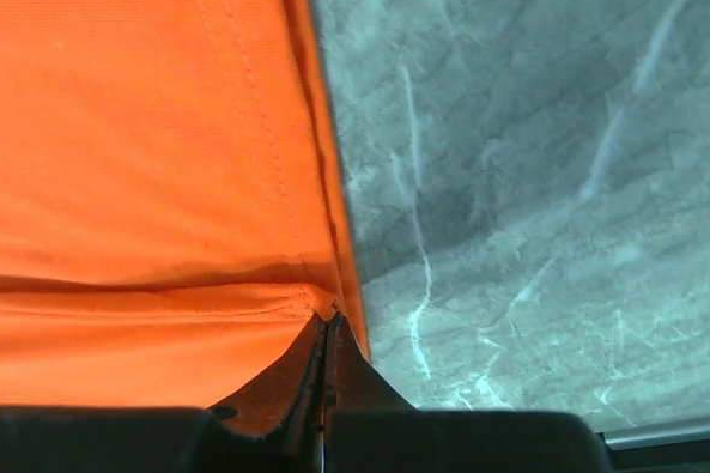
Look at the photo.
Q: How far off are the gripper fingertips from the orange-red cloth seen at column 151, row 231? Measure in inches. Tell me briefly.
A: Close to 2.5 inches.
